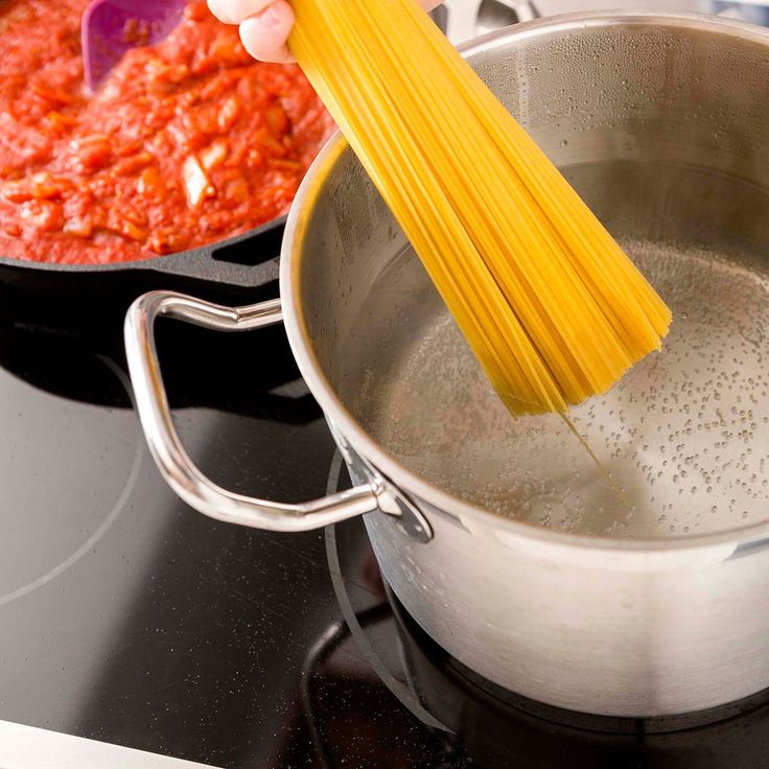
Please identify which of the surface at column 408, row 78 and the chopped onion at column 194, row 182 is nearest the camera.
The surface at column 408, row 78, by the look of it.

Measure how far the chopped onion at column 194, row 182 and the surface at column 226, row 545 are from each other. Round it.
17 centimeters or so.

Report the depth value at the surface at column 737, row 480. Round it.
It's roughly 53 centimeters from the lens.

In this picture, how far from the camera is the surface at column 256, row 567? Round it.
54 centimeters, roughly.

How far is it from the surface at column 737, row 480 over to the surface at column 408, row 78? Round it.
roughly 19 centimeters

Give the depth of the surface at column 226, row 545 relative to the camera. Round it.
About 55 centimeters from the camera.

